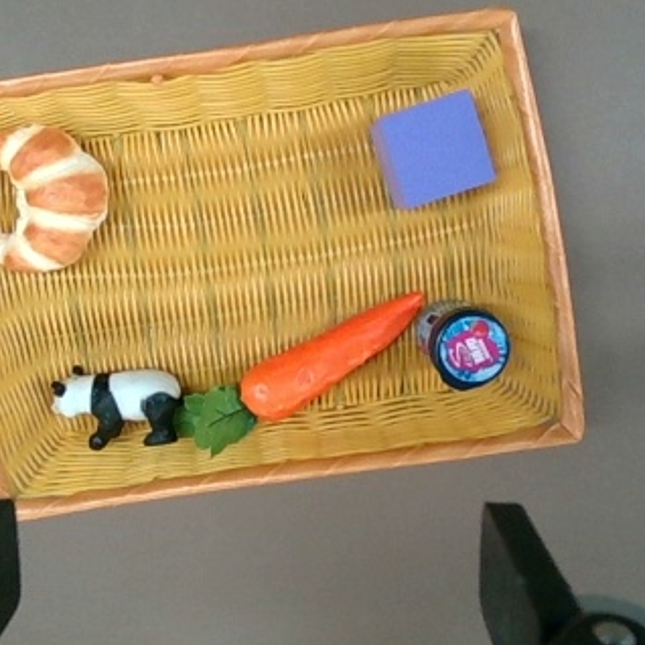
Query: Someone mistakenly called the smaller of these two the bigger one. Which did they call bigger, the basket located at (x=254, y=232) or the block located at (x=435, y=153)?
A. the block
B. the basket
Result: A
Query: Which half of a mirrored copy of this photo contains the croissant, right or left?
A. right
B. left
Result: A
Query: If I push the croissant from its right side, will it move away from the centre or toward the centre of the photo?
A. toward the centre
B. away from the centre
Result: B
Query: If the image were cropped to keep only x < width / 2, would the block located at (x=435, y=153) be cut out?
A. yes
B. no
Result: A
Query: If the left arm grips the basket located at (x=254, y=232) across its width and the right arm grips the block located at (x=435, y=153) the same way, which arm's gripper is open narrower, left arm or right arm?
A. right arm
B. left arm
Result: A
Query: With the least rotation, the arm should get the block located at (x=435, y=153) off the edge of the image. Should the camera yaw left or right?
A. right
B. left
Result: B
